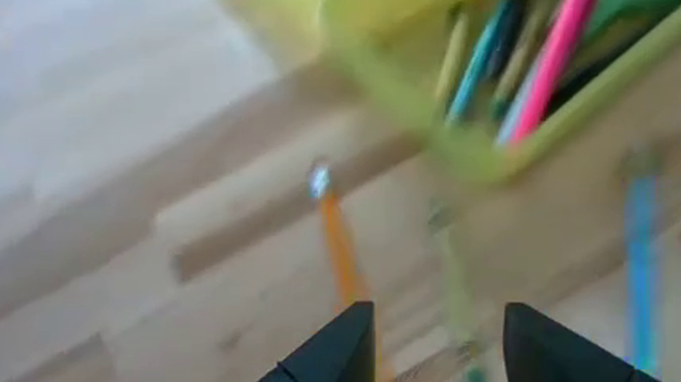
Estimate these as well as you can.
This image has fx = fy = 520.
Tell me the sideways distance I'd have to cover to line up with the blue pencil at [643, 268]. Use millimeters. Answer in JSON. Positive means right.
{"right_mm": 94}
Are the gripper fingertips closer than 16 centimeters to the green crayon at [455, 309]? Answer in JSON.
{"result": true}
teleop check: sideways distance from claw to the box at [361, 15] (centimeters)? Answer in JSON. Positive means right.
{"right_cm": -3.2}
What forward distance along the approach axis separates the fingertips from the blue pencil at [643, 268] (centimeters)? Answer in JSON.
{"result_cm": 10.5}
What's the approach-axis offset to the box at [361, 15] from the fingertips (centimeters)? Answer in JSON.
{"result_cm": 22.0}
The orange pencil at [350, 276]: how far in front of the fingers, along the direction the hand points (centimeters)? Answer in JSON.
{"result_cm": 11.2}
